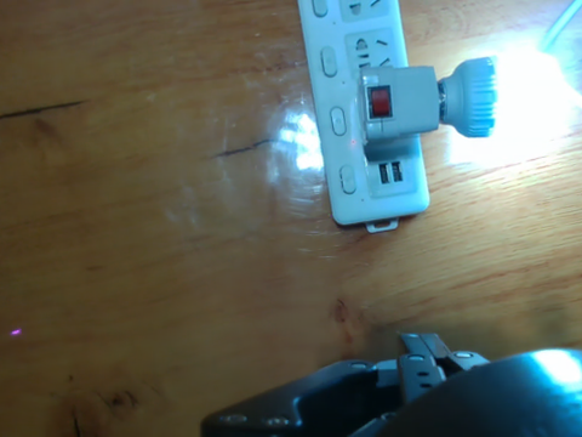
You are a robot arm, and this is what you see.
the spot at (73, 385) distance from lens: 17.1 in
distance the spot at (97, 329) to the spot at (280, 267): 5.8 in
the spot at (574, 251) observed depth: 15.8 in
depth of the spot at (280, 267): 16.6 in
straight-line distance the spot at (30, 46) to the spot at (574, 251): 17.5 in
